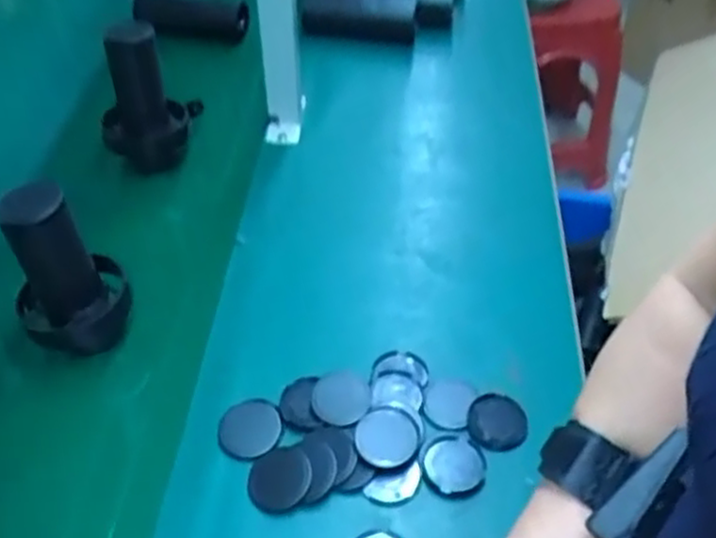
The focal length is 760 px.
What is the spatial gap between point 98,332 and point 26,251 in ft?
0.341

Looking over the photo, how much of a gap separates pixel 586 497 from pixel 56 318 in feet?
1.551

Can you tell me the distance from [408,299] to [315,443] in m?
0.186

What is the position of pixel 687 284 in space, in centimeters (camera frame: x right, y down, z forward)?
(17.3, 0.8, 40.1)

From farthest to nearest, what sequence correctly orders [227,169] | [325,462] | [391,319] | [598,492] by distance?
[227,169], [391,319], [325,462], [598,492]

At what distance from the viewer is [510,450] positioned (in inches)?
24.57

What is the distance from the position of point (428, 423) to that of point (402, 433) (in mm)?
27

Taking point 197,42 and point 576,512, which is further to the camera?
point 197,42

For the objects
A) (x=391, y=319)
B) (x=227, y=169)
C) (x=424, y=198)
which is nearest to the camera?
(x=391, y=319)

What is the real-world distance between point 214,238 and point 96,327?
0.402m

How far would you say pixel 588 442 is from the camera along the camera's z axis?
15.81 inches

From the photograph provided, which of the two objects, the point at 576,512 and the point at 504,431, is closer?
the point at 576,512

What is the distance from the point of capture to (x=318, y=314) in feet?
2.424

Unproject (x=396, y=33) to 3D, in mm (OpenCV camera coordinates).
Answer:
(64, -397, 1274)

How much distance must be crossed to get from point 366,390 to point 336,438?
52 mm

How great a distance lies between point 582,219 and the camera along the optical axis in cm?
137.2

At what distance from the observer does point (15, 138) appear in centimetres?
109.2

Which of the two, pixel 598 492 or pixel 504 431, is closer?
pixel 598 492

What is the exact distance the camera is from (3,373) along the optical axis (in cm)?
144.0

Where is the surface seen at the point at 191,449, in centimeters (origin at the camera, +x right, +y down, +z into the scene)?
(-14.0, 15.2, 63.9)

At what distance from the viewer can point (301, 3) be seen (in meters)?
1.145

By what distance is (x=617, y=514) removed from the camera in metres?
0.363

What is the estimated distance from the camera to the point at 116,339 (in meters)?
0.723
